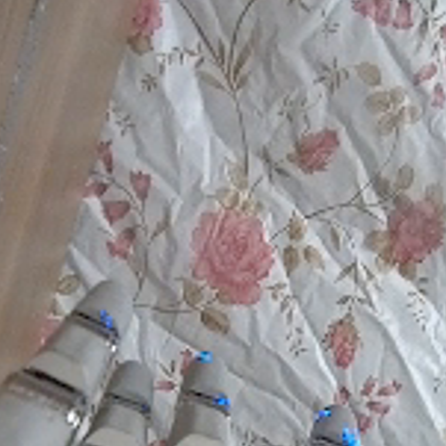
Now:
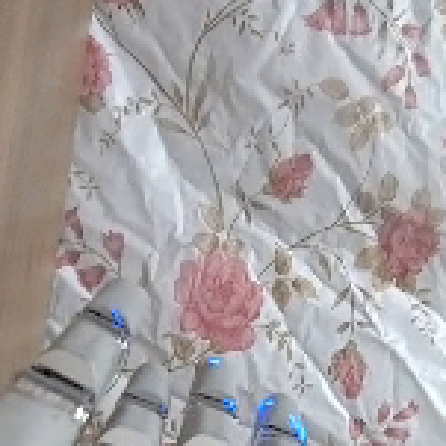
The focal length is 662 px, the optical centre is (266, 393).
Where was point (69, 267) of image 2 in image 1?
[95, 198]
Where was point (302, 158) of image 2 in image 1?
[329, 134]
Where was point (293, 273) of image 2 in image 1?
[305, 241]
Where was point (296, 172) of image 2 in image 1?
[322, 147]
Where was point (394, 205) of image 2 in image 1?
[407, 194]
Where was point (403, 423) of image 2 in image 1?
[384, 399]
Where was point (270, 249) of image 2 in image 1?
[286, 215]
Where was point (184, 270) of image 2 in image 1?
[204, 220]
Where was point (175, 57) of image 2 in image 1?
[224, 15]
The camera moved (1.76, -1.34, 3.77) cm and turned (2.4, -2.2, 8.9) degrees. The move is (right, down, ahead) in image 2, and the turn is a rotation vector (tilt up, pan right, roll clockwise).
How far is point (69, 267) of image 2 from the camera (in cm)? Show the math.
In image 1: (95, 198)
Lens distortion: small, but non-square pixels can throw off triangulation
Depth ~ 55.6 cm
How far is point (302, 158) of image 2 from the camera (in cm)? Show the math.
In image 1: (329, 134)
Lens distortion: small, but non-square pixels can throw off triangulation
Depth ~ 57.0 cm
